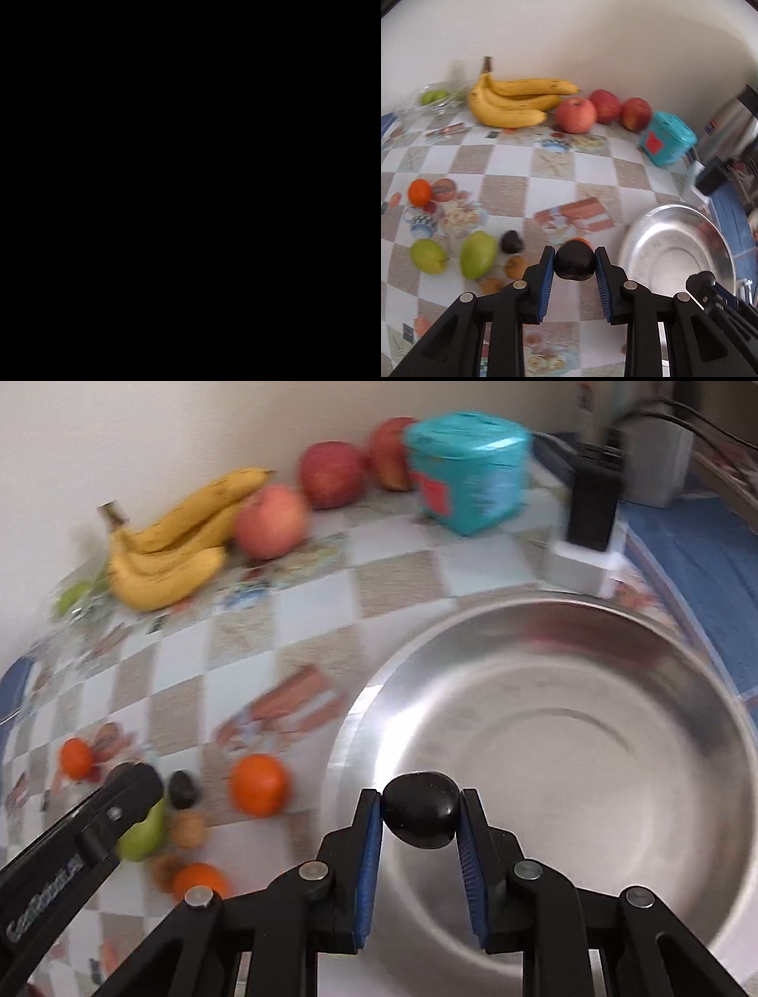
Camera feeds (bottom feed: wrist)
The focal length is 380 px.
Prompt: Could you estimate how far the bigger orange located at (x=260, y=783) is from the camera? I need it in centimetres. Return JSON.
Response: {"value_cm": 18.5}

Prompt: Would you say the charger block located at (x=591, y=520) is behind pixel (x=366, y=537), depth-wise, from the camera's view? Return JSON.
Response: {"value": false}

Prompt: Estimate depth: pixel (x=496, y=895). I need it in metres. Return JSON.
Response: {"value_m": 0.066}

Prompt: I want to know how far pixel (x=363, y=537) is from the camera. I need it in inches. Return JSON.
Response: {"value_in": 12.2}

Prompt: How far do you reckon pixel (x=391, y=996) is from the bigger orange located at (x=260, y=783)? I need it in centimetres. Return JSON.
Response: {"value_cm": 13.1}

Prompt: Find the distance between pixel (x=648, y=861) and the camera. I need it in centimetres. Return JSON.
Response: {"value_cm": 13.9}

